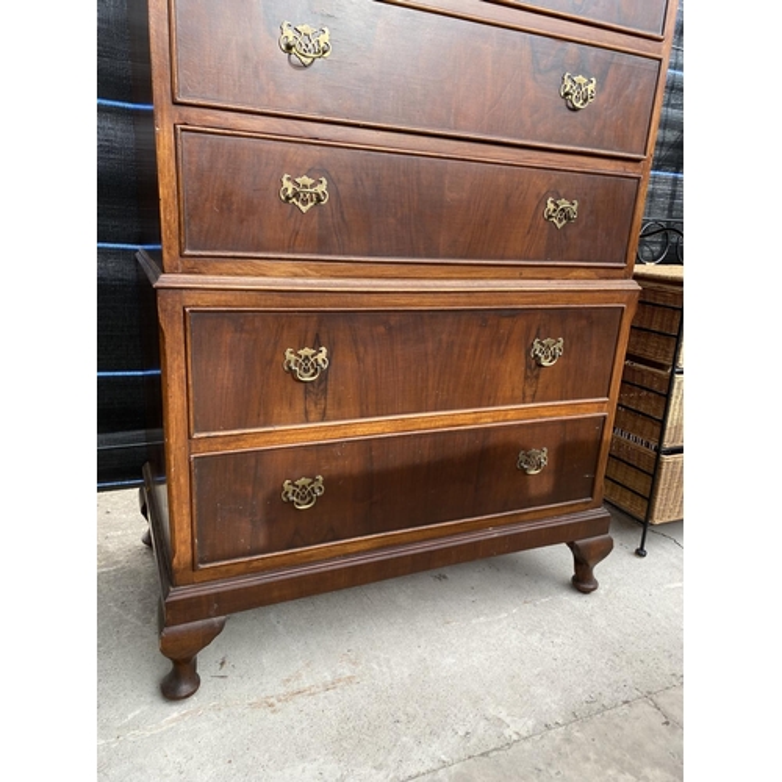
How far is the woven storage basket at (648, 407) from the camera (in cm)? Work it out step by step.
Edge pixels: (664, 370), (664, 448)
True size: about 21.8 cm
Apparent size = 448 - 370 = 78 px
Focal length: about 640 px
Distance = focal length * true size / apparent size = 640 * 21.8 / 78 = 178.9 cm
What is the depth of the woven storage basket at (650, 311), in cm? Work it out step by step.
Edge pixels: (677, 265), (678, 368)
True size: about 28.6 cm
Apparent size = sqrt((678 - 677)^2 + (368 - 265)^2) = 103 px
Distance = focal length * true size / apparent size = 640 * 28.6 / 103 = 177.7 cm
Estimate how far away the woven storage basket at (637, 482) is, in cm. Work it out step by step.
Edge pixels: (615, 434), (681, 520)
True size: about 31.5 cm
Apparent size = sqrt((681 - 615)^2 + (520 - 434)^2) = 108 px
Distance = focal length * true size / apparent size = 640 * 31.5 / 108 = 186.7 cm
